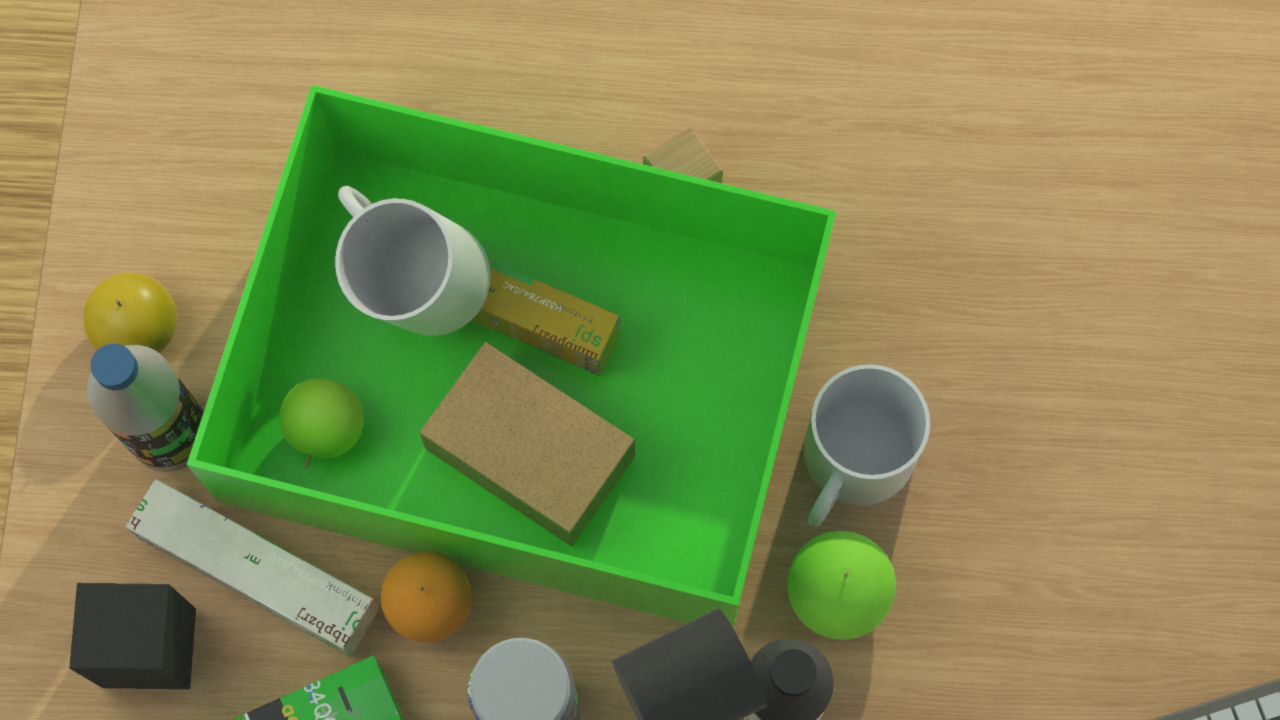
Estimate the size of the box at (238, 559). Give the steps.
True span ≈ 19.2 cm
Edges: (140, 504), (366, 630)
Apparent span = √((366 − 140)² + (630 − 504)²) = 259 px
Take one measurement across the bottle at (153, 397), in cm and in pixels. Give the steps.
True span ≈ 5.9 cm
Edges: (114, 433), (177, 376)
Apparent span = √((177 − 114)² + (433 − 376)²) = 85 px
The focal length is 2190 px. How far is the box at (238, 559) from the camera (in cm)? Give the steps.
Distance = focal length × true span ÷ apparent span = 2190 × 19.2 ÷ 259 = 162.3 cm
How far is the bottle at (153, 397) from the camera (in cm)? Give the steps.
Distance = focal length × true span ÷ apparent span = 2190 × 5.9 ÷ 85 = 152.0 cm
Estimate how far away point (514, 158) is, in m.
1.647
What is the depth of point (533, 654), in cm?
147.0
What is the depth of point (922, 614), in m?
1.629
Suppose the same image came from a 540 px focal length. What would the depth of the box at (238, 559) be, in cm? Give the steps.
Distance = focal length × true span ÷ apparent span = 540 × 19.2 ÷ 259 = 40.0 cm
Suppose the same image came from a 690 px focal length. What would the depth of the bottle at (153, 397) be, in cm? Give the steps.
Distance = focal length × true span ÷ apparent span = 690 × 5.9 ÷ 85 = 47.9 cm
